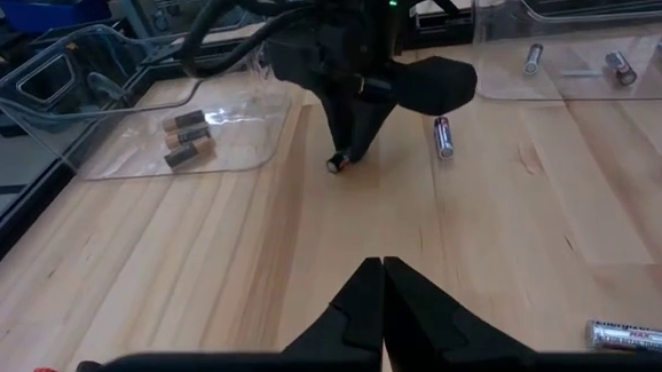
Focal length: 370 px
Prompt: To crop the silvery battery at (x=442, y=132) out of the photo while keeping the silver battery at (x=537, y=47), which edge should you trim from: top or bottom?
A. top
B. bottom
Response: B.

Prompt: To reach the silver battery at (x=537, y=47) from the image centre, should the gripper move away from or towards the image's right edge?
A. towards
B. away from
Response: A.

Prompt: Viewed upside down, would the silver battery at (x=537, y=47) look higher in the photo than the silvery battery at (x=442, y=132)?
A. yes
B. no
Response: B.

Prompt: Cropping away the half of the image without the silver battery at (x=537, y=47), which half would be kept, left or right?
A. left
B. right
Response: B.

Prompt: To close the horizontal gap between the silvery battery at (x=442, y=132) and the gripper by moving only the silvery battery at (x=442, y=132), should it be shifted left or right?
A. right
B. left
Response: B.

